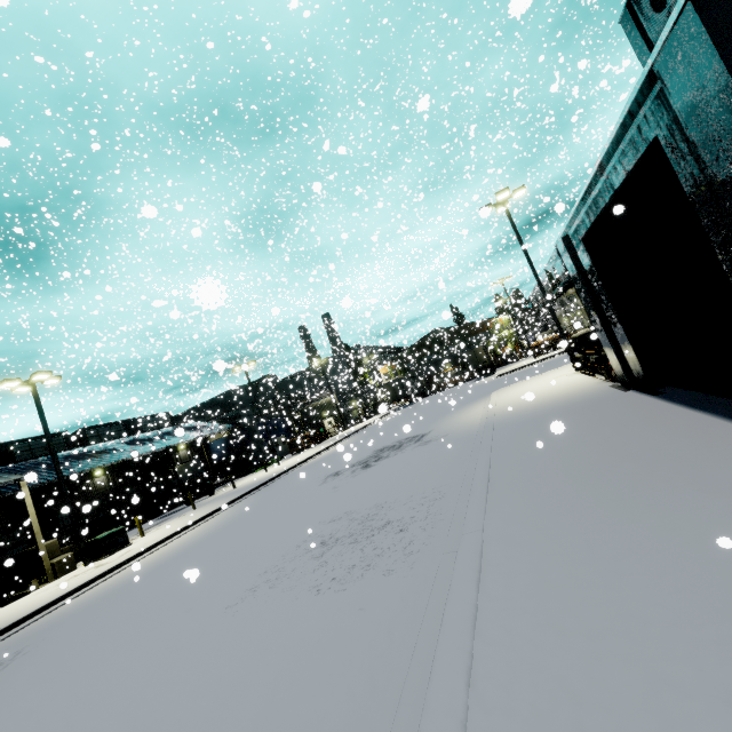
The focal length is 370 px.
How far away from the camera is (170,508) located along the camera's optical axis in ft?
109

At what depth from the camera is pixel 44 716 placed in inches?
222

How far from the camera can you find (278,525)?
12.0m

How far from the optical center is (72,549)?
70.2 ft

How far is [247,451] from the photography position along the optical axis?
4388 centimetres

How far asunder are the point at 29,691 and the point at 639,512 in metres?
10.7

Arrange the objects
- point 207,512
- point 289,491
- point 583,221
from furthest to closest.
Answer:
point 207,512 > point 289,491 > point 583,221

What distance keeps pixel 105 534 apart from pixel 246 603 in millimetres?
16448

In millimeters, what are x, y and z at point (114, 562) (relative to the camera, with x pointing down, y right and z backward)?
(8466, -10836, -15797)

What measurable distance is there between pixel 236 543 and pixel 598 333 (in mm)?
13250

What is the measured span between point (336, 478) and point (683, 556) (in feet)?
46.2

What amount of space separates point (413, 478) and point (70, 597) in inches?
518

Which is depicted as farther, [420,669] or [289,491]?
[289,491]

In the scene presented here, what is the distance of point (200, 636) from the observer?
20.6 feet

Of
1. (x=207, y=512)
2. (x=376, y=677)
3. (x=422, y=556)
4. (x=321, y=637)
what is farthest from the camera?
(x=207, y=512)

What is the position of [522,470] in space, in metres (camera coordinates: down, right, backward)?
(2.10, 3.13, -7.34)

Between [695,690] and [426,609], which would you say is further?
[426,609]

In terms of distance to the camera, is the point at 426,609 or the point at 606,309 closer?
the point at 426,609

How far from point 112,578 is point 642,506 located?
57.3 ft

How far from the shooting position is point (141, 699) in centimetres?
506

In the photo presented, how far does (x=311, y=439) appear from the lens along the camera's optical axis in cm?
4438

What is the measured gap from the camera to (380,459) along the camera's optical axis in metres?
17.0

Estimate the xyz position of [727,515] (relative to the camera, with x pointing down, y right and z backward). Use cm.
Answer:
(151, 367, -371)
